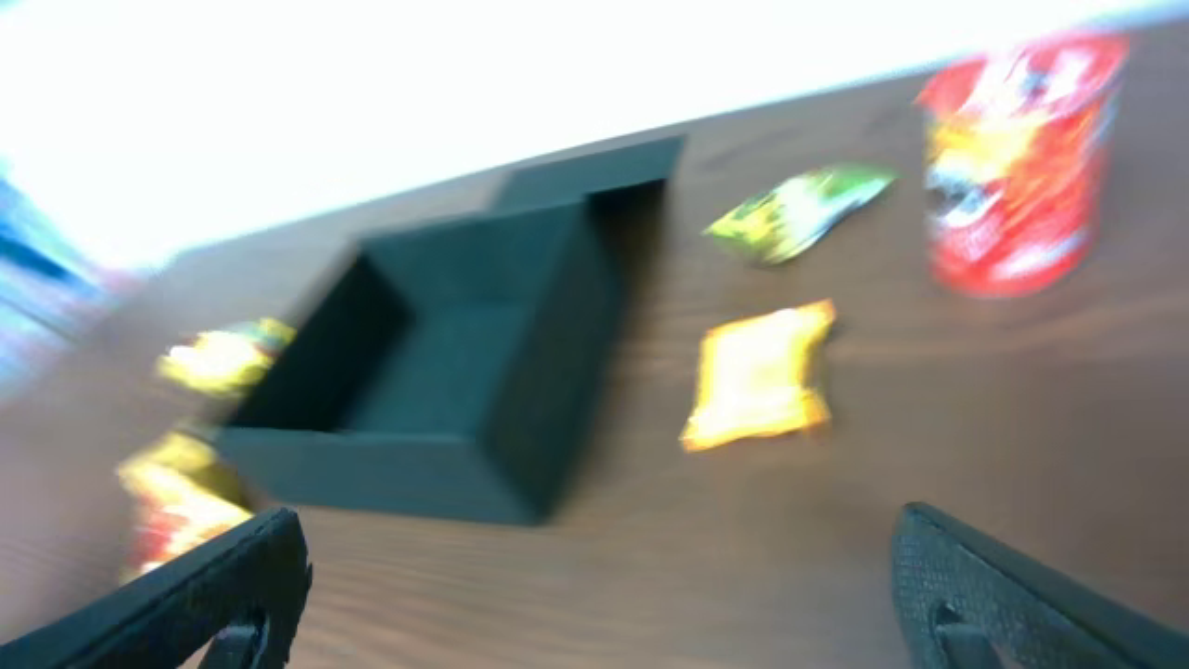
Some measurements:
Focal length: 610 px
(1) Grasp planning: width of the green packet seen at (773,225)?
Solution: approx. 4.1 cm
(2) Could you figure out which of the green packet seen at (773,225) and the red can seen at (1022,103) is farther away?
Solution: the green packet
